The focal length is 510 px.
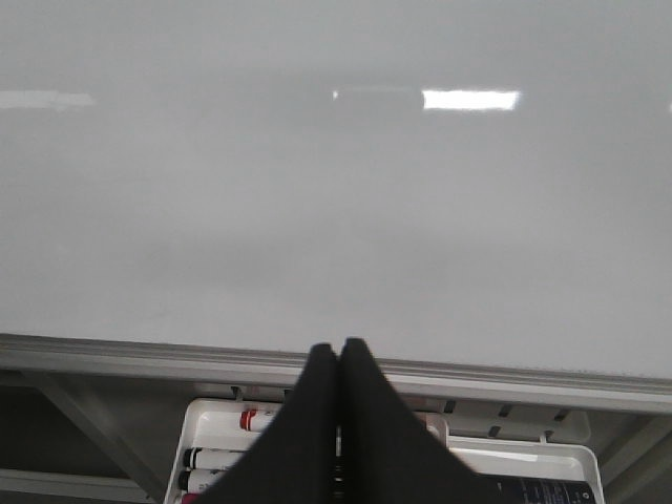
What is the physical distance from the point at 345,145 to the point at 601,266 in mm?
131

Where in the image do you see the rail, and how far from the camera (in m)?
(126, 358), 0.280 m

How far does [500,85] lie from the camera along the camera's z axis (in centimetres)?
21.5

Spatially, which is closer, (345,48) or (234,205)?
(345,48)

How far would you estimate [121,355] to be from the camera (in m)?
0.280

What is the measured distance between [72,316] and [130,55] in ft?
0.463

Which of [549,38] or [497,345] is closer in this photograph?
[549,38]

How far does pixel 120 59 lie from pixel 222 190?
0.071m

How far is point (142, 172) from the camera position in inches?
9.67

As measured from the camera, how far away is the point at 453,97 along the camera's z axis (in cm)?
21.8

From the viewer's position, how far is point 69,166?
0.816ft

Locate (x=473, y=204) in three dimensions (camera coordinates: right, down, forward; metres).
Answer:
(0.060, -0.017, 0.234)

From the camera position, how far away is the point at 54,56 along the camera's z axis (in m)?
0.231

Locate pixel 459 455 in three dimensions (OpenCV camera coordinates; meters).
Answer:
(0.096, 0.172, 0.417)

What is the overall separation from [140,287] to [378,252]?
12.5 cm

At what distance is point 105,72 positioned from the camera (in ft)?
0.759

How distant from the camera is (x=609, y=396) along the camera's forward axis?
0.260 m

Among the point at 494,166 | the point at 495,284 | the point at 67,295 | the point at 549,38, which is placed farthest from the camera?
the point at 67,295
